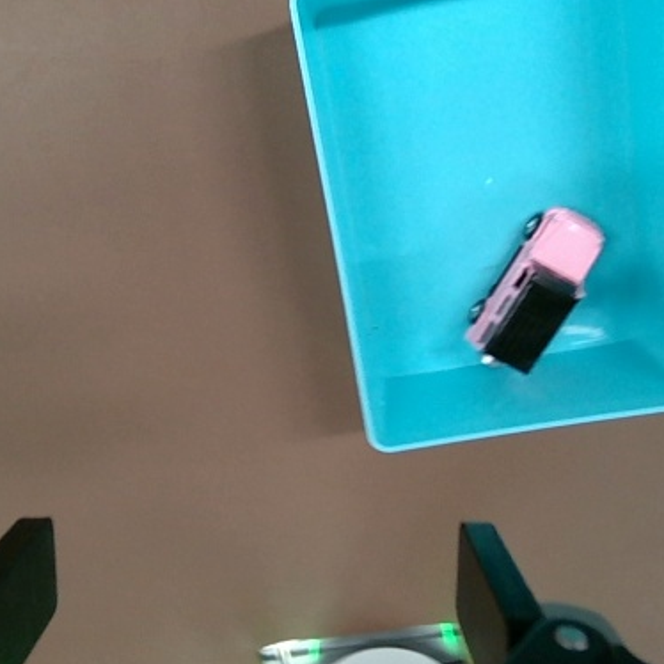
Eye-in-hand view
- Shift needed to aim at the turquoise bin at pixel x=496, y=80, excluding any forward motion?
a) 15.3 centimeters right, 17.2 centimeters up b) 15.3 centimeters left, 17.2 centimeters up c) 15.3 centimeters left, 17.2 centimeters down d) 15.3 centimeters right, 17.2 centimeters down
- a
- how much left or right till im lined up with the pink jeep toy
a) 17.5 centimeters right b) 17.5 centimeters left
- a
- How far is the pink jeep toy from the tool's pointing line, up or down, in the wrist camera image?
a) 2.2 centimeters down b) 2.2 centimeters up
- b
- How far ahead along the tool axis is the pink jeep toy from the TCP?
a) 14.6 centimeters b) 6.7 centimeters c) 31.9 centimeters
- c
